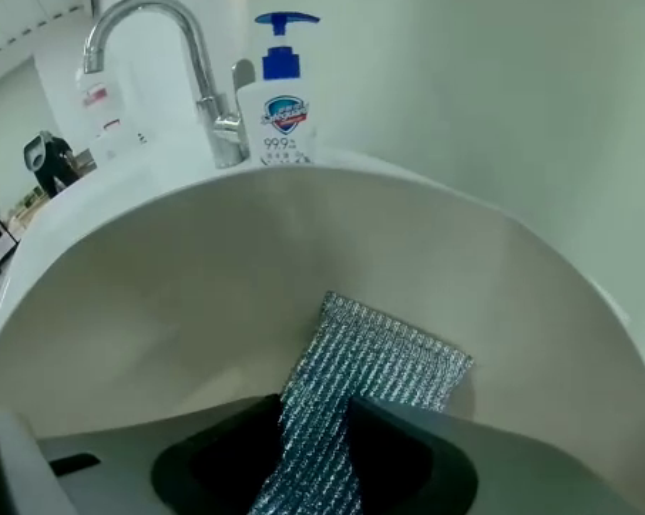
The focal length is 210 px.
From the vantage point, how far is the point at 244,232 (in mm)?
113

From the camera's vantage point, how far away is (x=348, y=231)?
11.9cm

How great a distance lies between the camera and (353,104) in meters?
0.325

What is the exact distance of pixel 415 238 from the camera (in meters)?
0.109

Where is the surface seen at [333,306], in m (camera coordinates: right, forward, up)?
(0.007, 0.127, -0.030)

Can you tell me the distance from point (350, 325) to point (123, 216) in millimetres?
131

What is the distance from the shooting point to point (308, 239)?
4.79 inches

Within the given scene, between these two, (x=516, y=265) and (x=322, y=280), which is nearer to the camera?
(x=516, y=265)

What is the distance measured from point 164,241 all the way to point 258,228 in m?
0.050

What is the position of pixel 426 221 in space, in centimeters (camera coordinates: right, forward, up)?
(5.3, 10.6, 2.0)

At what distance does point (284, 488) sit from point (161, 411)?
8.4cm

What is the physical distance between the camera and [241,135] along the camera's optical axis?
9.76 inches

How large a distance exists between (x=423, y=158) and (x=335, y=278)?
268mm

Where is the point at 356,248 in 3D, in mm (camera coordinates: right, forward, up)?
(19, 120, 5)

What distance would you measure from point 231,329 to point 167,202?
7.8 cm

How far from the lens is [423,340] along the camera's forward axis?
10.6cm

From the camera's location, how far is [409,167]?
0.315 m

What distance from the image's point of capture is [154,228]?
0.093m

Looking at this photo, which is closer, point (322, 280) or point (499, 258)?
point (499, 258)

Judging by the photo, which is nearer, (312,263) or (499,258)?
(499,258)

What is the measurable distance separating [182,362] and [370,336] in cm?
11.1
